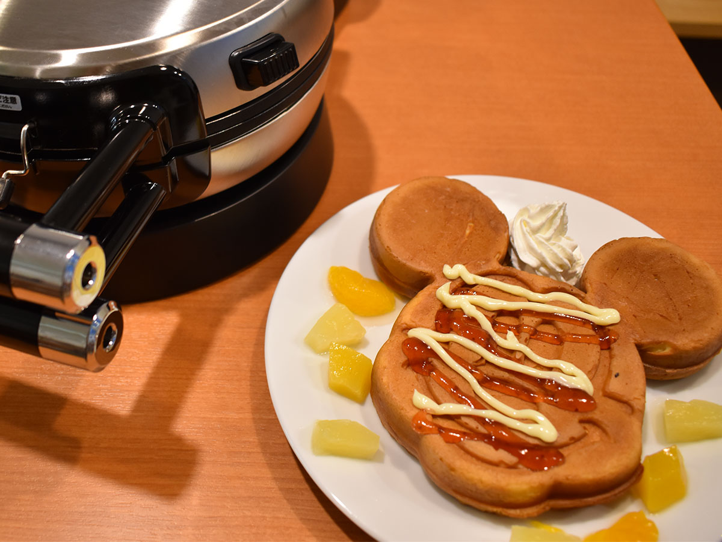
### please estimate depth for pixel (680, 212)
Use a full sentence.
Seen from the camera, pixel (680, 212) lies at a depth of 43.3 centimeters.

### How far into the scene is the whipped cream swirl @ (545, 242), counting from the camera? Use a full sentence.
The camera sees the whipped cream swirl @ (545, 242) at a depth of 37.8 centimeters.

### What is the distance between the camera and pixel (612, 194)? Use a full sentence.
Pixel (612, 194) is at a depth of 44.6 centimeters.

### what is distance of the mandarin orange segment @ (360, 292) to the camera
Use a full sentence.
The distance between the lens and the mandarin orange segment @ (360, 292) is 37.2 centimeters.

